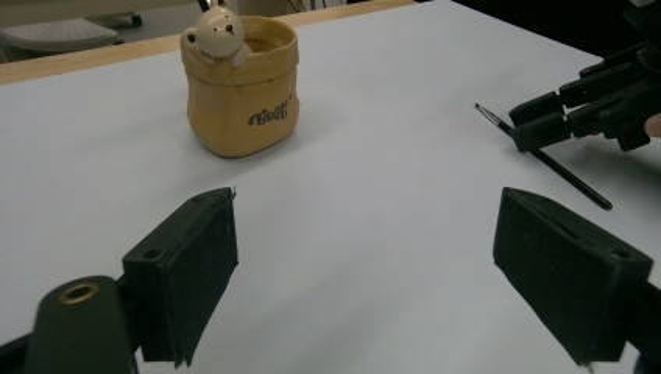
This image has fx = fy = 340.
In terms of distance from the camera, does the spot at pixel (398, 16) exceed the spot at pixel (485, 186)?
Yes
Tell me how far into the scene the spot at pixel (84, 41) sits, measured from the camera.
1492 millimetres
Which one is deeper in the image, the spot at pixel (580, 301) or the spot at pixel (337, 348)?
The spot at pixel (337, 348)
Quick one: the spot at pixel (329, 279) nearer the lens than the spot at pixel (501, 70)?
Yes
Please compute the straight-line distance between the spot at pixel (337, 348) and the spot at pixel (398, 16).
506 millimetres
Estimate, in the real 3D scene, the distance from the spot at pixel (580, 301) to the spot at pixel (501, 70).
414 millimetres
